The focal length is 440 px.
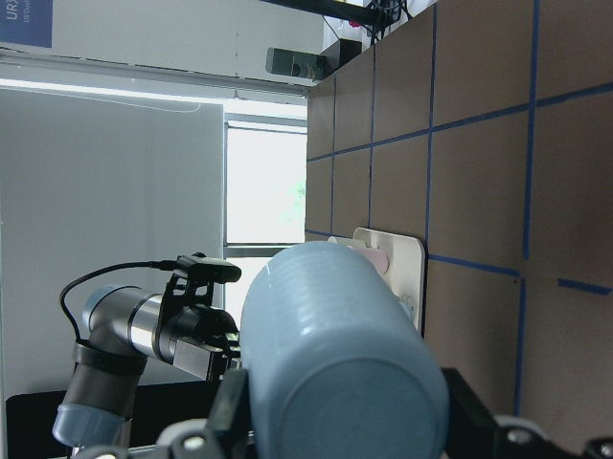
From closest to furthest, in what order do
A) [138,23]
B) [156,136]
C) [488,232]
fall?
[488,232]
[138,23]
[156,136]

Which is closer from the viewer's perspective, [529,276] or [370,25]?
[529,276]

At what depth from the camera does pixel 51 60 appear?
1200 millimetres

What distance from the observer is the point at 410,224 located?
2.973ft

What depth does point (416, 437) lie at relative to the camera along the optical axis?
0.401ft

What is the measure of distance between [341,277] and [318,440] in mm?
54

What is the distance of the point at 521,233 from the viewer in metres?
0.630

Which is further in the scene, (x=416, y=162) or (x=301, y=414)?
(x=416, y=162)

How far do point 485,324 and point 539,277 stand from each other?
0.447 ft

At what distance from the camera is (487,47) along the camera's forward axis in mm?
697

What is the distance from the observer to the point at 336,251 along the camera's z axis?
0.592ft

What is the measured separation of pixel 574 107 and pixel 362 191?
595 mm

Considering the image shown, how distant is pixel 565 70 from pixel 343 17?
0.653m

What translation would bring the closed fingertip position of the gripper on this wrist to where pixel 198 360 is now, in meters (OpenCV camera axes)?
(-0.115, 0.063, 0.249)

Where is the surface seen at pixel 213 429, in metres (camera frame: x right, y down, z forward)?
(-0.026, 0.052, 0.114)

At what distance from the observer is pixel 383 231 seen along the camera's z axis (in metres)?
1.010

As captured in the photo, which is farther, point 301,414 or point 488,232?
point 488,232

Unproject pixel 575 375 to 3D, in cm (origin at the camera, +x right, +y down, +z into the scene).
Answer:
(32.8, 18.5, 54.9)

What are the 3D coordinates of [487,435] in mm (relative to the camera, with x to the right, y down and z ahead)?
(45, 53, 112)

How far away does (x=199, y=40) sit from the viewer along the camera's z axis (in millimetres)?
2263

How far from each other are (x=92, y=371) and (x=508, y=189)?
60.5cm

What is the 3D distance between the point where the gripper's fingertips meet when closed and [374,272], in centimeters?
4.7

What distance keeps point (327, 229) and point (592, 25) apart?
89.7 centimetres

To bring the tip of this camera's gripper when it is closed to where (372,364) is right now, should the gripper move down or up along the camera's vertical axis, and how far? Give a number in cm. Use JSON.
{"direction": "up", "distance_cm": 2.3}

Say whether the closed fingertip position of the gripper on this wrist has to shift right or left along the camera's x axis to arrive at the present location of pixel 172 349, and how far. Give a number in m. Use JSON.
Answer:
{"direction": "left", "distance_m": 0.153}

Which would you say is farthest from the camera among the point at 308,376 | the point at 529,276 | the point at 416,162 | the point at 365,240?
the point at 365,240

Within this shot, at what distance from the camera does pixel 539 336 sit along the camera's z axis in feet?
1.969
